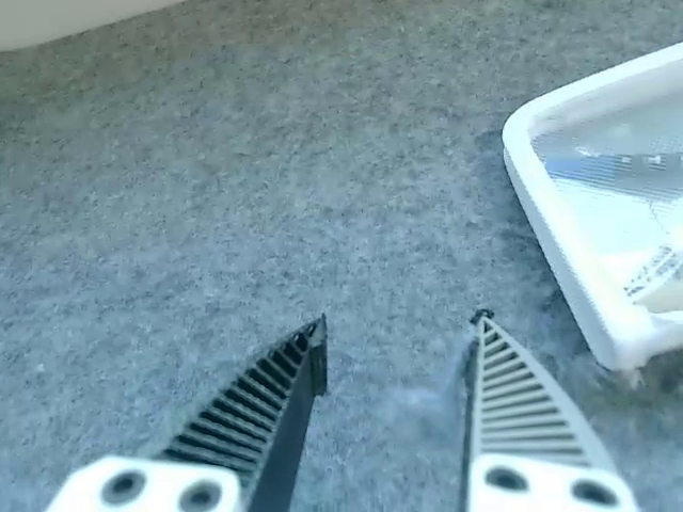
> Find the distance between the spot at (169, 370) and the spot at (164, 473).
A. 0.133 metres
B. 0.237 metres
A
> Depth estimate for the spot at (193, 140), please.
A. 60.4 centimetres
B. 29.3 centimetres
B
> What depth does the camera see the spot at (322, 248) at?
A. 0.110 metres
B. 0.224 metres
B
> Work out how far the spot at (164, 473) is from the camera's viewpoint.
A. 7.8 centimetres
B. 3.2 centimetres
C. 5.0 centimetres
A
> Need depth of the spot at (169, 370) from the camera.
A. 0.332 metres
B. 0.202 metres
B
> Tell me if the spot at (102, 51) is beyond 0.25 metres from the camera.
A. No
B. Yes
B
